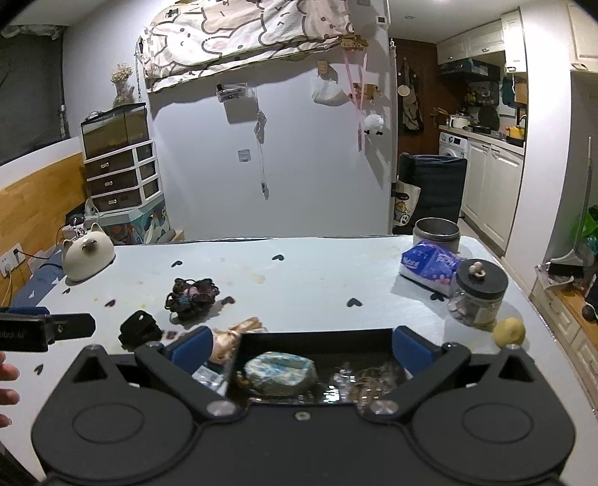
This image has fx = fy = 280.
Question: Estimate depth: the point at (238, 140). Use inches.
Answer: roughly 45.2 inches

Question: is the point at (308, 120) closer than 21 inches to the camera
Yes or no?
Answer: no

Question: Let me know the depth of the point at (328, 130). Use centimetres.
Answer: roughly 110.3 centimetres

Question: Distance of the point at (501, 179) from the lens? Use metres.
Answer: roughly 1.667 metres

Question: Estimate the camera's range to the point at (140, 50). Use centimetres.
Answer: roughly 86.7 centimetres

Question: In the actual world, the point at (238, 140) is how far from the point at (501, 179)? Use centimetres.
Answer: roughly 187.1 centimetres

